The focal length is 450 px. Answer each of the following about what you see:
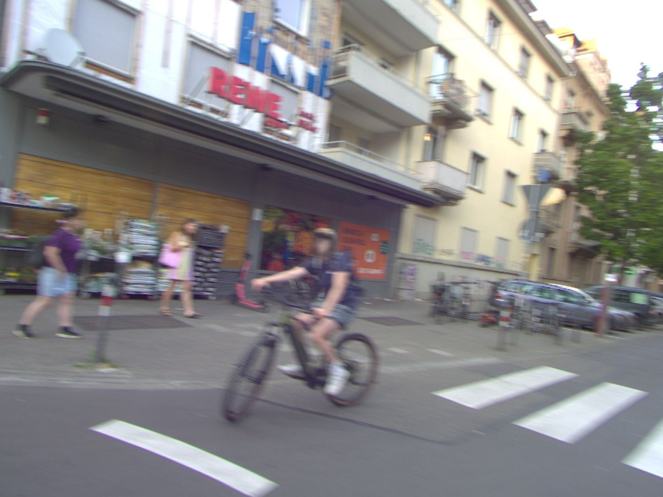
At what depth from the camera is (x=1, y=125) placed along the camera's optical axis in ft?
25.7

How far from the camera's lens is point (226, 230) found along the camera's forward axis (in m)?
10.4

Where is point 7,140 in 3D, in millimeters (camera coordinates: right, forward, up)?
(-5774, 7944, 1862)

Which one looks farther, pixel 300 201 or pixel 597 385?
pixel 300 201

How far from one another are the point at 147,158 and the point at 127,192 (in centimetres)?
85

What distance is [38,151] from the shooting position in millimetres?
8306

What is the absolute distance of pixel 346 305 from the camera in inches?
170

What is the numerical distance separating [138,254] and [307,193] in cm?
578

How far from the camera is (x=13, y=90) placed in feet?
26.1

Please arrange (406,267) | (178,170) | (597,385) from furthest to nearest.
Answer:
(406,267), (178,170), (597,385)

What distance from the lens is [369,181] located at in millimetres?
12782

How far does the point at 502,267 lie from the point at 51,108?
2196 cm

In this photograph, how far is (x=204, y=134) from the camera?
9064mm

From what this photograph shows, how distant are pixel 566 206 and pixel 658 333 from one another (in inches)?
518

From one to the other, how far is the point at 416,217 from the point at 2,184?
540 inches

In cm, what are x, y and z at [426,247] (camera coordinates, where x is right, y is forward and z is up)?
(395, 1877, 4)

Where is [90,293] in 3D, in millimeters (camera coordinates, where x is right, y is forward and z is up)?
(-4637, 8538, -837)

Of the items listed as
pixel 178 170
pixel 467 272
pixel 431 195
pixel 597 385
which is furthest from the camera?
pixel 467 272

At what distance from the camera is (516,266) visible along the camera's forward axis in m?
25.9

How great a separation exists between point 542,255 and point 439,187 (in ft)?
48.2

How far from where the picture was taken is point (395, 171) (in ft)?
49.5

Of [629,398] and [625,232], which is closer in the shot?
[629,398]

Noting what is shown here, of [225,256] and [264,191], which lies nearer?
[225,256]
